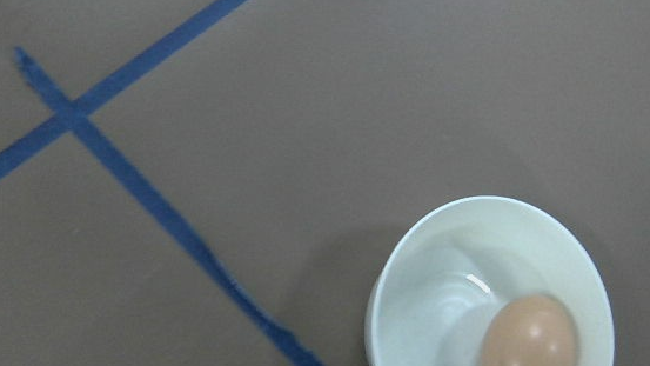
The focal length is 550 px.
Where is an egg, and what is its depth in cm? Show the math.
Location: (529, 350)
Edges: (480, 357), (576, 357)
Size in pixels = 576 - 480 = 96 px
Physical size: about 4.6 cm
Depth = focal length * physical size / size in pixels = 550 * 4.6 / 96 = 26.4 cm
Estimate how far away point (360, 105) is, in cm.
30.1
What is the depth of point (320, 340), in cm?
26.4
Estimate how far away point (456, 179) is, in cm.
30.8
